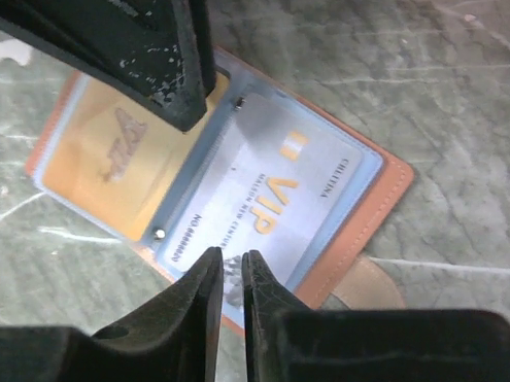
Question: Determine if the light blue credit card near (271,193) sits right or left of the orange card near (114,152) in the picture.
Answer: Right.

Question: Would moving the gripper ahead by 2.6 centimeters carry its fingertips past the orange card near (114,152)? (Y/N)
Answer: N.

